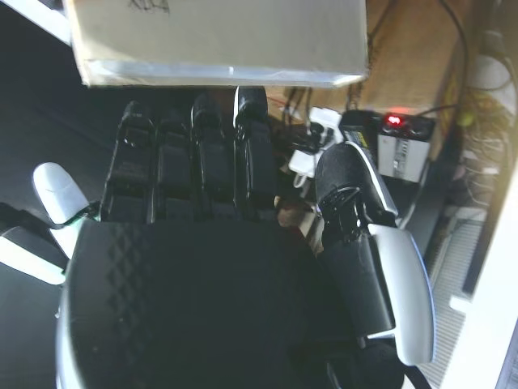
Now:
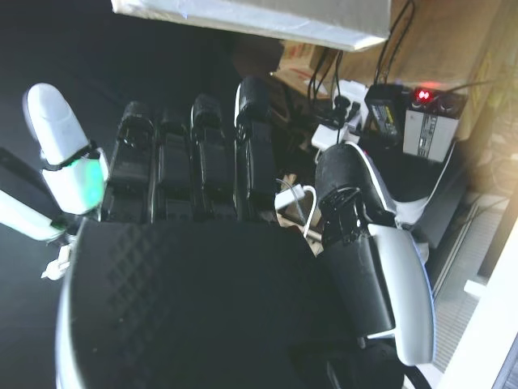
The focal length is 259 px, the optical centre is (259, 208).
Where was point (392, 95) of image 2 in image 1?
[363, 121]
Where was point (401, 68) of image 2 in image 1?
[371, 95]
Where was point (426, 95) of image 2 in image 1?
[397, 120]
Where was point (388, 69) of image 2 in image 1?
[359, 96]
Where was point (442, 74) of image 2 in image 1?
[410, 99]
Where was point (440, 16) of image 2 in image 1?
[404, 45]
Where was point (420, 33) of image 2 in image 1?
[387, 61]
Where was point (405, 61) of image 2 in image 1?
[375, 88]
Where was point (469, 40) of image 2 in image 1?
[432, 67]
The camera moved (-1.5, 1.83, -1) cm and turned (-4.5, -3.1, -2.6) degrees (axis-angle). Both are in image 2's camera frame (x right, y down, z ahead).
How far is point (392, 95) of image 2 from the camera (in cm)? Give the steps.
Match in image 1: (363, 121)
Lens distortion: small
Corrected for the turn = (363, 121) rotated by (4.5, 3.1, 2.6) degrees = (388, 101)
Shift in y = 101 - 95 = 6 px, too small to triangulate
Depth by eye: about 50.9 cm
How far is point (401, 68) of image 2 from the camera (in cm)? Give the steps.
Match in image 1: (371, 95)
Lens distortion: too large to triangulate
Depth by eye: about 49.9 cm
